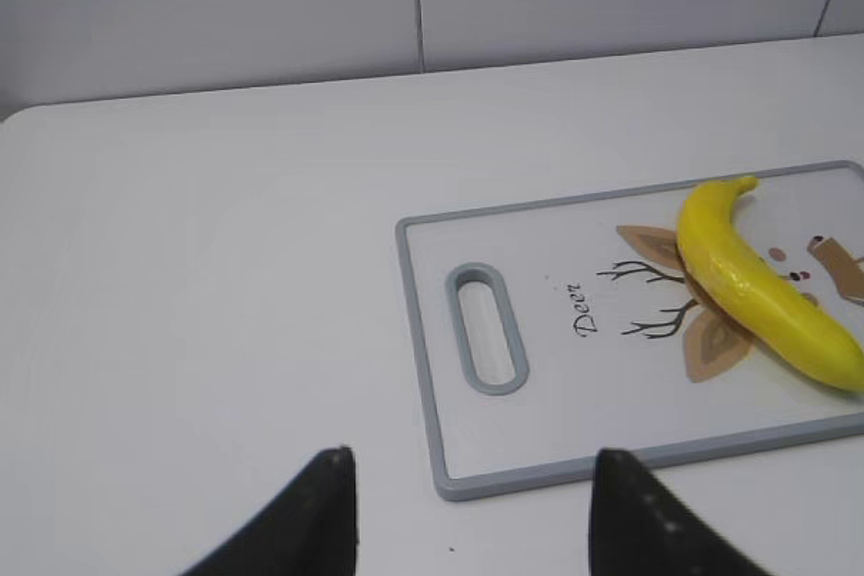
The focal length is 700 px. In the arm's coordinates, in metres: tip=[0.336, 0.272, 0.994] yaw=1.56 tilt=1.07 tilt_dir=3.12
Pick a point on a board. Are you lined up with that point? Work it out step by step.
Board: pixel (470, 465)
Spot straight below the gripper: below the image
Offset right in the image ≈ 0.008 m
Offset up in the image ≈ 0.135 m
Image right, in the arm's axes = (cos(yaw), sin(yaw)) = (cos(1.56), sin(1.56)) = (0.011, 1.000)
Image up, in the arm's axes = (-sin(yaw), cos(yaw)) = (-1.000, 0.011)
Move = offset right × image right + offset up × image up = 0.008 × (0.011, 1.000) + 0.135 × (-1.000, 0.011) = (-0.135, 0.009) m
Goal = tip + move = (0.336, 0.272) + (-0.135, 0.009) = (0.201, 0.281) m
Distance to move = √((-0.135)² + 0.009²) = 0.135 m
Lined up (within 0.02 m)? 0.135 ≥ 0.02, so no
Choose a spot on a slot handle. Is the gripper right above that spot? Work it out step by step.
Slot handle: pixel (486, 325)
Spot straight below the gripper: below the image
Offset right in the image ≈ 0.017 m
Offset up in the image ≈ 0.238 m
Image right, in the arm's axes = (cos(yaw), sin(yaw)) = (cos(1.56), sin(1.56)) = (0.011, 1.000)
Image up, in the arm's axes = (-sin(yaw), cos(yaw)) = (-1.000, 0.011)
Move = offset right × image right + offset up × image up = 0.017 × (0.011, 1.000) + 0.238 × (-1.000, 0.011) = (-0.238, 0.020) m
Goal = tip + move = (0.336, 0.272) + (-0.238, 0.020) = (0.098, 0.292) m
Distance to move = √((-0.238)² + 0.020²) = 0.239 m
Lined up (within 0.02 m)? 0.239 ≥ 0.02, so no
